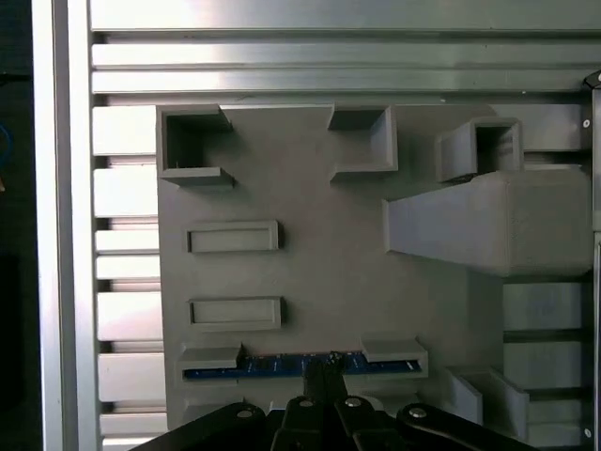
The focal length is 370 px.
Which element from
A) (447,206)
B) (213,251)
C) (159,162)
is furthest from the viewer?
(213,251)

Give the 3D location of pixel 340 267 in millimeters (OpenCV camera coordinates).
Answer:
(26, 23, 234)

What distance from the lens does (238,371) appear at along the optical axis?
8.30 inches

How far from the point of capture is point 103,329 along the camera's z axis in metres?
0.24

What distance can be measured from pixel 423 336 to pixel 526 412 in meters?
0.07

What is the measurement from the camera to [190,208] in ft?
0.76

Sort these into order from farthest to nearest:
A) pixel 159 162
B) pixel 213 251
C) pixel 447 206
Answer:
pixel 213 251 > pixel 159 162 > pixel 447 206

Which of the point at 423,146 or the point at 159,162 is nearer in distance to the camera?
the point at 159,162

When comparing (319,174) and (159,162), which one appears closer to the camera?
(159,162)

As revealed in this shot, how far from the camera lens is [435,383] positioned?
9.38 inches

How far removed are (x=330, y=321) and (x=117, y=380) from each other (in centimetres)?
14.2

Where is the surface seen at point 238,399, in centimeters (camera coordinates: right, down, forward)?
(-3.9, 10.7, 23.4)

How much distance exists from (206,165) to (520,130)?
0.18 m

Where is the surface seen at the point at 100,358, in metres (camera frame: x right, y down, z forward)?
(-0.129, 0.083, 0.239)

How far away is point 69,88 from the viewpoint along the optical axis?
23.6 cm

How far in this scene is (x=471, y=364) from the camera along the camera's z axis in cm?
23.9

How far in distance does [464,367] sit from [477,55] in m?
0.20

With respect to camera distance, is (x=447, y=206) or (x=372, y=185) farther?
(x=372, y=185)

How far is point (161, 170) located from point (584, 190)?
177mm

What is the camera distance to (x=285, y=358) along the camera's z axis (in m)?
0.23

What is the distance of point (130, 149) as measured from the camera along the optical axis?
237 mm

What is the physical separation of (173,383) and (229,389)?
0.118 feet

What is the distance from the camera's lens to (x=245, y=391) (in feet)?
0.77
